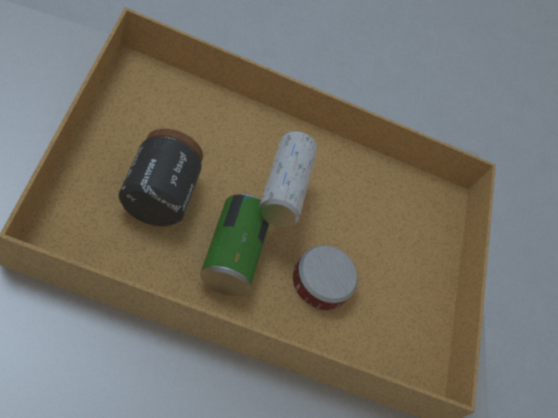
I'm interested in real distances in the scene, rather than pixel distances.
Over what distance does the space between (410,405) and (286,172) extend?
0.34m

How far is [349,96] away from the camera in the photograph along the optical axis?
6.920ft

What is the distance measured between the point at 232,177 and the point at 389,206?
24.6 centimetres

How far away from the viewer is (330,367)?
2.909ft

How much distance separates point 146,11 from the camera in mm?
2023

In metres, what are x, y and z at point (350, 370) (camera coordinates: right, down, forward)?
(0.087, 0.195, 0.879)

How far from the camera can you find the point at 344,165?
111.4 centimetres

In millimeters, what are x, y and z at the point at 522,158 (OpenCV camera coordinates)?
(742, -153, 2213)

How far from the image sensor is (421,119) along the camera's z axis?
2.16 m

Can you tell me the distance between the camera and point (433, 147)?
3.644 feet

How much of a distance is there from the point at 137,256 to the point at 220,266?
0.12 m

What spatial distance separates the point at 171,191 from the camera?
89.8 centimetres

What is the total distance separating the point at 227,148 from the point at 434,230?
1.111 ft

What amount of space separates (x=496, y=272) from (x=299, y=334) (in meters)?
1.16

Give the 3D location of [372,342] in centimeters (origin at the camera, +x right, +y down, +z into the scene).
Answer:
(12.6, 17.9, 97.9)

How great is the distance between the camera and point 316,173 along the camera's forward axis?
1.09 m

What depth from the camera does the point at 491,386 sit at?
5.842 feet

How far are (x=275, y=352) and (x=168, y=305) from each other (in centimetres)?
14.4
